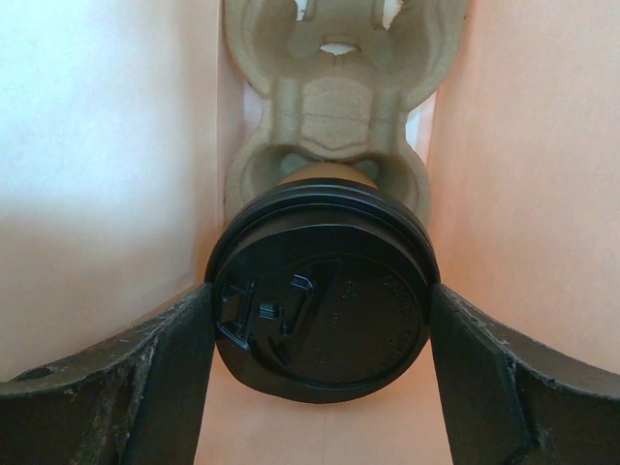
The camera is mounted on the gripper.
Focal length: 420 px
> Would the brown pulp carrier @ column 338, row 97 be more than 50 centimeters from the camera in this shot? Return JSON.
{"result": false}
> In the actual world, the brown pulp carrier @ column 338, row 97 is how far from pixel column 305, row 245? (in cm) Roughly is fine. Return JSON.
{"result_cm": 11}
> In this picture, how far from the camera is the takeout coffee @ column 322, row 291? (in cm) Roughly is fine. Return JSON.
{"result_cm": 13}
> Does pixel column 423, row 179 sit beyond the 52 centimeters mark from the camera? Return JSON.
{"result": false}
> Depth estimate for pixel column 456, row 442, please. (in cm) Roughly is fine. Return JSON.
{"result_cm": 11}
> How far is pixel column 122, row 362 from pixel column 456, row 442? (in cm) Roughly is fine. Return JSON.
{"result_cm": 9}
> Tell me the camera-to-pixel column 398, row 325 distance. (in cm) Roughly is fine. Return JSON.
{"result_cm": 14}
